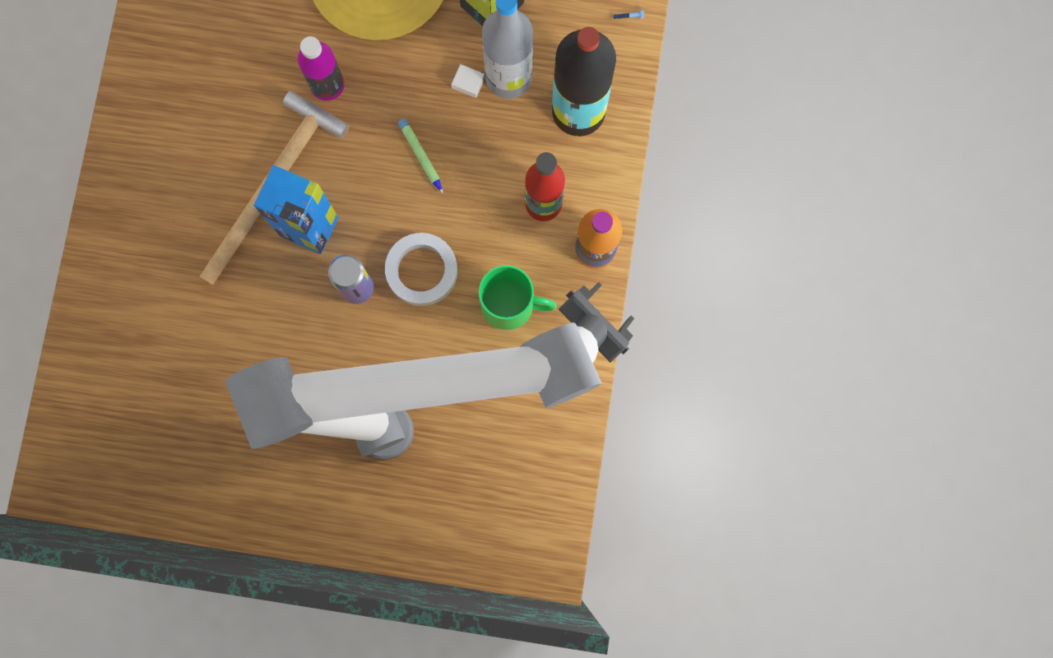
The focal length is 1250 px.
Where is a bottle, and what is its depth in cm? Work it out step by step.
Position in the image: (598, 238)
Edge pixels: (577, 233), (617, 243)
Apparent size = sqrt((617 - 577)^2 + (243 - 233)^2) = 41 px
Actual size ≈ 6.1 cm
Distance from the camera = focal length * actual size / apparent size = 1250 * 6.1 / 41 = 186.0 cm
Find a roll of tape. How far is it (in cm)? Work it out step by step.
Position in the image: (409, 246)
Edge pixels: (421, 233), (421, 305)
Apparent size = 305 - 233 = 72 px
Actual size ≈ 11.6 cm
Distance from the camera = focal length * actual size / apparent size = 1250 * 11.6 / 72 = 201.4 cm
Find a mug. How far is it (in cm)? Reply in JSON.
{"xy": [509, 298], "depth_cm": 197.8}
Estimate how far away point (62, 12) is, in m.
2.775
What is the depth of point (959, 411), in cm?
264.4
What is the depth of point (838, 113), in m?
2.744
